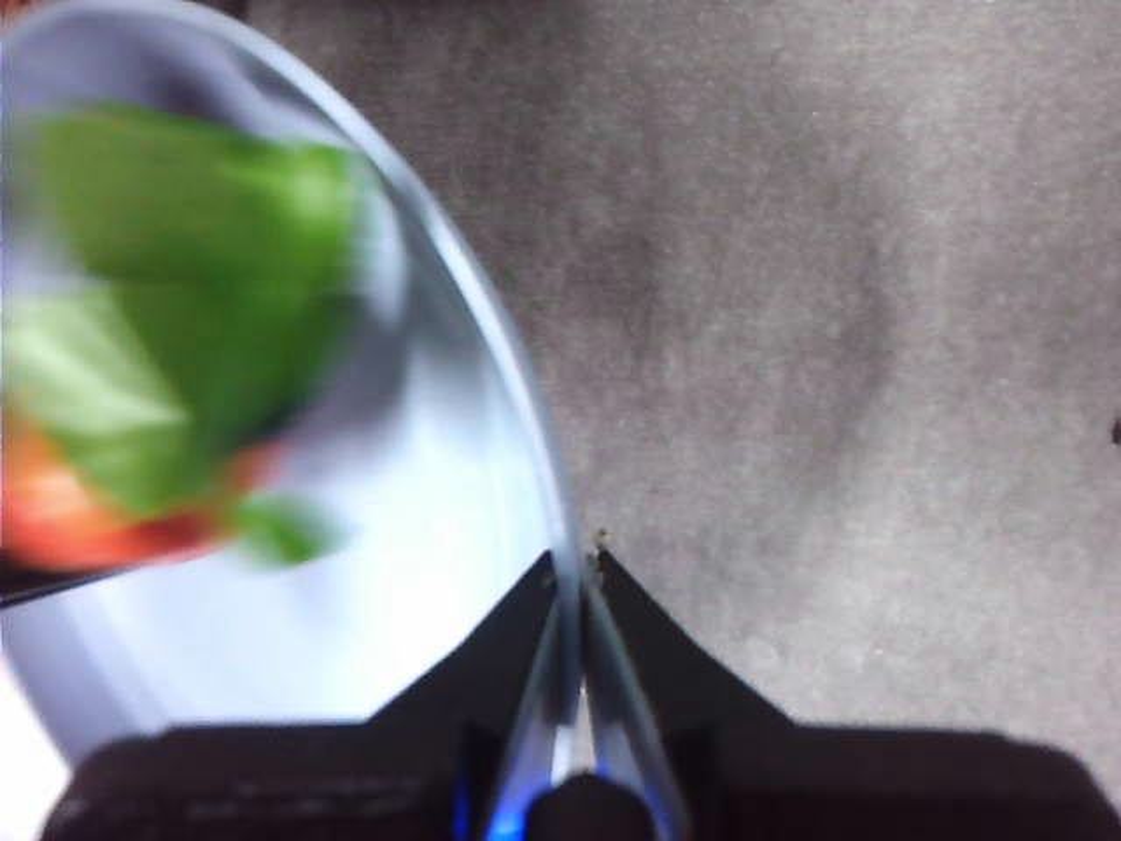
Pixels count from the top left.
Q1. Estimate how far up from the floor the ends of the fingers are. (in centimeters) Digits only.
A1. 9.6

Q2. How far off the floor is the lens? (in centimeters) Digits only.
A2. 20.5

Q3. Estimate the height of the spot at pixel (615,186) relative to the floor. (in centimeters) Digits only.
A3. 0.0

